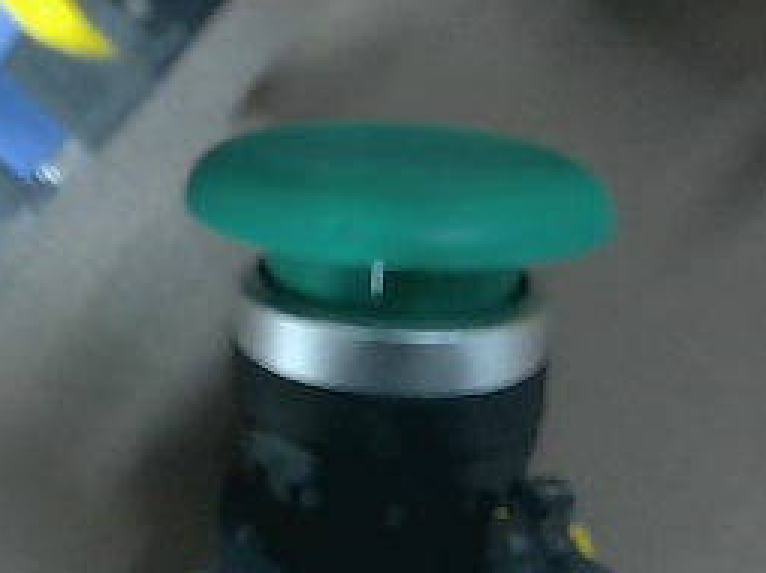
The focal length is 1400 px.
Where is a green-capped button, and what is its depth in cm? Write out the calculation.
Pixel: (402, 221)
Opposite edges: (190, 208), (609, 231)
Apparent size = sqrt((609 - 190)^2 + (231 - 208)^2) = 420 px
Physical size ≈ 3.7 cm
Depth = focal length * physical size / apparent size = 1400 * 3.7 / 420 = 12.3 cm
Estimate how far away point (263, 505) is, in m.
0.13
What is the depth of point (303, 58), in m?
0.15
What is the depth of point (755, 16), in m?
0.15
